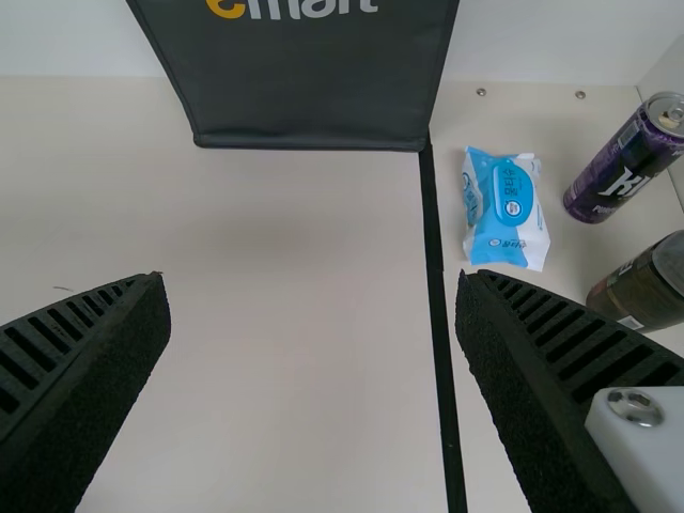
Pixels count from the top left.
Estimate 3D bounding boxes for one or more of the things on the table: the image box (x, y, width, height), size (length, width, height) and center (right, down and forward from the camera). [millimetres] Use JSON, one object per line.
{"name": "blue wet wipes pack", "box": [463, 146, 87, 125], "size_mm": [134, 88, 61], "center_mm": [181, -54, 474]}

